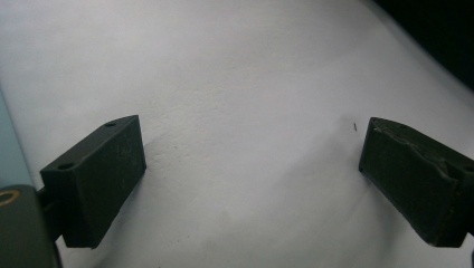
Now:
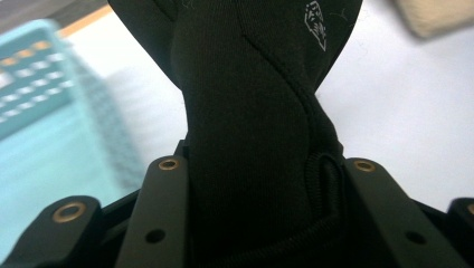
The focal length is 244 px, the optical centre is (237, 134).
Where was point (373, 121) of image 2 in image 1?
out of view
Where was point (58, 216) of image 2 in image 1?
on the gripper
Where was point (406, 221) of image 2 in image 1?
on the gripper
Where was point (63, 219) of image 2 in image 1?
on the gripper
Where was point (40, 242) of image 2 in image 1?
on the gripper
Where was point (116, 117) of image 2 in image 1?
out of view
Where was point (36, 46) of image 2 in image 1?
out of view
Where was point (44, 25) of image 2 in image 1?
out of view
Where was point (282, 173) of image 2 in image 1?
moved
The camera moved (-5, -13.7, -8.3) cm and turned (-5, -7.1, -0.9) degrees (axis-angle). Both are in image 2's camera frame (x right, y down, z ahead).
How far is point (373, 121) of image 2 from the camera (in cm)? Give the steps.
Same point in image 1: out of view, so can't triangulate
Estimated depth ≈ 22.9 cm
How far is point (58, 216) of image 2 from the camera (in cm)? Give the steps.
Same point in image 1: it moves with the camera, so can't triangulate
Estimated depth ≈ 5.8 cm
